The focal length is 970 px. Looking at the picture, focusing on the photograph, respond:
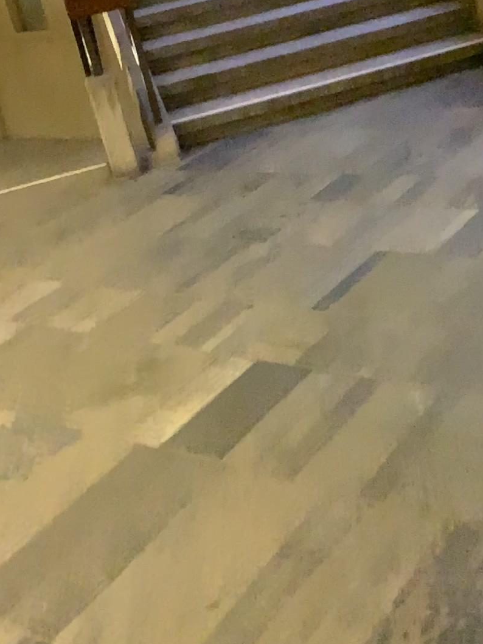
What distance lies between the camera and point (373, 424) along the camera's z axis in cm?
247

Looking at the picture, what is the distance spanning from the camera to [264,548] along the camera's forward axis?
2.16 meters

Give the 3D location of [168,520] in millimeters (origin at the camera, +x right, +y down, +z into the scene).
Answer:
(-166, 454, 2319)

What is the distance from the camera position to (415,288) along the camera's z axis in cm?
308

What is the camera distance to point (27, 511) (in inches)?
98.2

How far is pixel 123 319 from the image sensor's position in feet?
11.0

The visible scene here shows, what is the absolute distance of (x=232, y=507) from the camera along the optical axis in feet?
7.57

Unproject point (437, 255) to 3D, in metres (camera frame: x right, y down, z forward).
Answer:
(0.66, -0.22, 3.25)

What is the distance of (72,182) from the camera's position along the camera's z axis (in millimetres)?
4940

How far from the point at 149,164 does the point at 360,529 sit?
312 centimetres

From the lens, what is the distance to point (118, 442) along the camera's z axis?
2674 millimetres

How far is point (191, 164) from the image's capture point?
15.7 feet

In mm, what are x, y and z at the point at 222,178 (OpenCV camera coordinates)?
(-86, -666, 4482)

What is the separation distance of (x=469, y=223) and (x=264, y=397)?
1.18m
